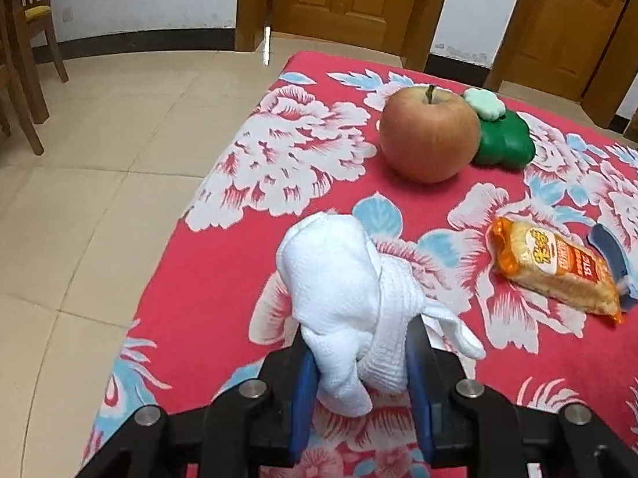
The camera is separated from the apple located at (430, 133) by 20.7 centimetres.
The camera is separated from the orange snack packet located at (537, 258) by 19.1 centimetres.
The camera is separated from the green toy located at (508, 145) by 27.3 centimetres.
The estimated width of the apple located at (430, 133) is 6.6 centimetres.
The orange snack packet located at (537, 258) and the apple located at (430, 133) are 9.8 centimetres apart.
